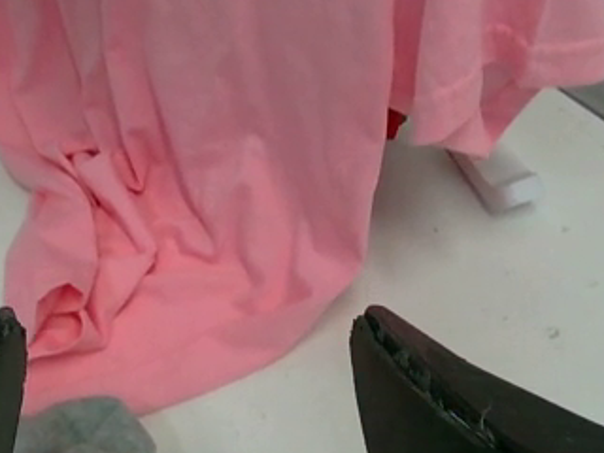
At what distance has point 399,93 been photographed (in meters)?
0.368

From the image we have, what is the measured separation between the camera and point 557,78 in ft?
1.171

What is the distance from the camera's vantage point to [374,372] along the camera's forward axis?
135 millimetres

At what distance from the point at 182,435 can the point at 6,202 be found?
0.772 ft

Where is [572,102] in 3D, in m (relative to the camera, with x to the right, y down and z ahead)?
(0.199, -0.092, 0.582)

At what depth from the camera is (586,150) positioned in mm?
545

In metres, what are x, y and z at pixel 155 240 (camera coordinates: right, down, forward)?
(-0.095, 0.009, 0.475)

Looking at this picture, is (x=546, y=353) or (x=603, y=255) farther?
(x=603, y=255)

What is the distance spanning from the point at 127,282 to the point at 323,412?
0.141 metres

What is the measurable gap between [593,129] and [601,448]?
0.516m

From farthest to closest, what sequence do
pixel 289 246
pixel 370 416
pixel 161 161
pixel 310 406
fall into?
pixel 161 161 > pixel 289 246 > pixel 310 406 > pixel 370 416

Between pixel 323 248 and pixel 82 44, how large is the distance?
0.225 meters

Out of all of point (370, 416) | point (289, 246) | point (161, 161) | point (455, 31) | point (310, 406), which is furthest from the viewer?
point (161, 161)

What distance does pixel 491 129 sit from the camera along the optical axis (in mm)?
394

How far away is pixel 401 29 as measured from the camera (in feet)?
1.145

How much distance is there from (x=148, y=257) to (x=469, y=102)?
21.9 centimetres

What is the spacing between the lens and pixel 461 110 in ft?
1.137

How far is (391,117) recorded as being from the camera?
1.314 ft

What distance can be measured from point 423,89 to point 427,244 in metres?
0.170

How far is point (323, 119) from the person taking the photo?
0.398 m

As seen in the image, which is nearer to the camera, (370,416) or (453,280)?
(370,416)

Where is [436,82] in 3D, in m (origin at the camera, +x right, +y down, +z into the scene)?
(0.058, -0.064, 0.336)
